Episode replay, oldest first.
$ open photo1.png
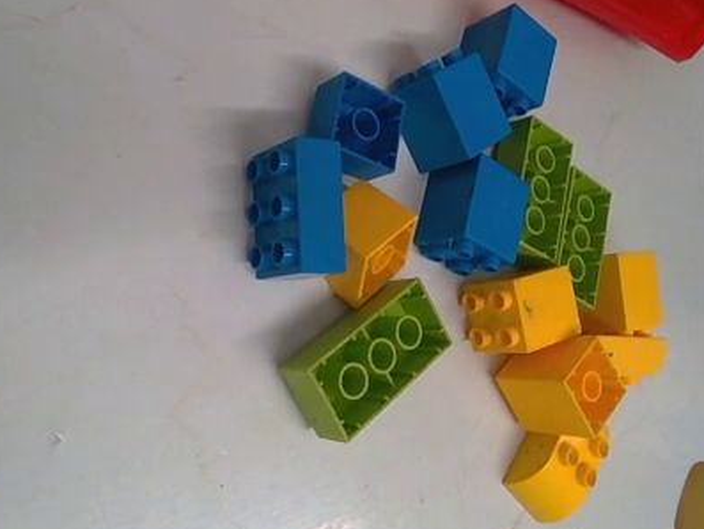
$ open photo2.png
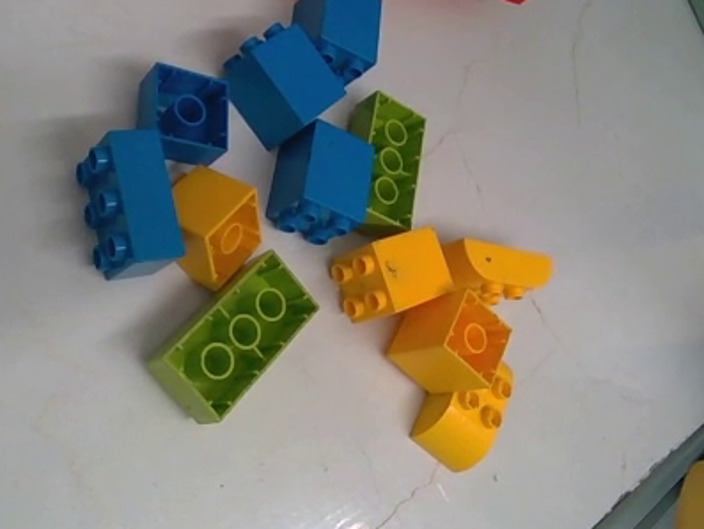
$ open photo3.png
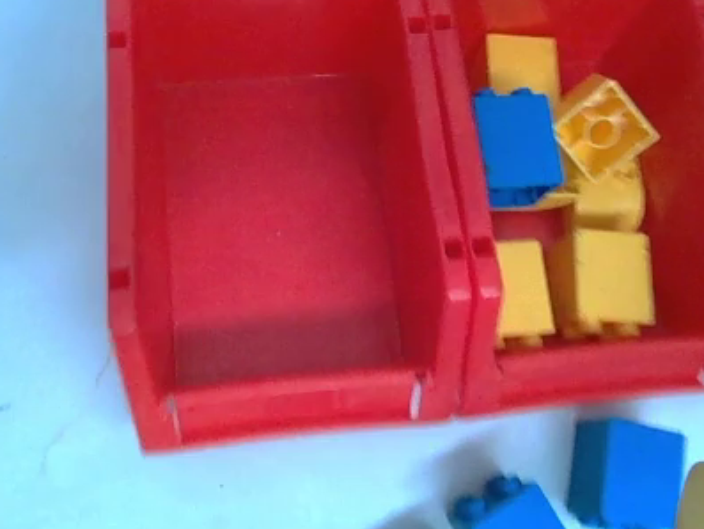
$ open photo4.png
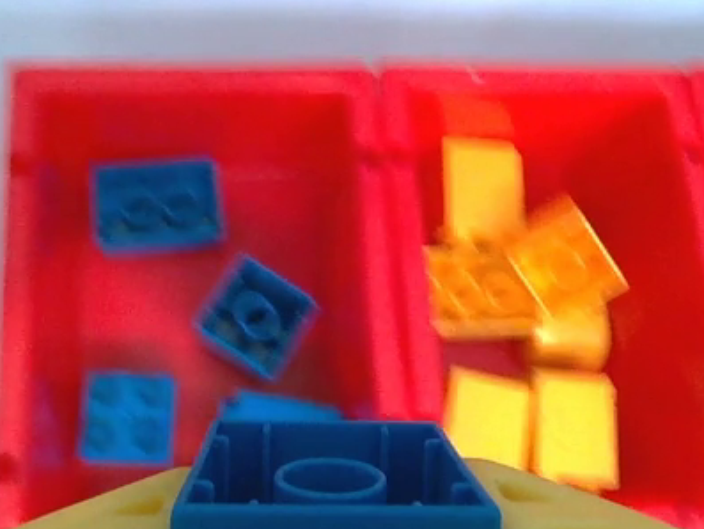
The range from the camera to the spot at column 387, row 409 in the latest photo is 21cm.
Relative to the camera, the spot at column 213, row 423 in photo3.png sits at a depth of 26cm.
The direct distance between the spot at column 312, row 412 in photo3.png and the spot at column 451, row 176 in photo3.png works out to 10cm.
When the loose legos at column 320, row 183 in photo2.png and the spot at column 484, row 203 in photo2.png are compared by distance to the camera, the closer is the loose legos at column 320, row 183 in photo2.png.
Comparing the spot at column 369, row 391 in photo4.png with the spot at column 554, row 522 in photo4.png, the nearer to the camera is the spot at column 554, row 522 in photo4.png.
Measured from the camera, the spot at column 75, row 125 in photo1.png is 22cm away.
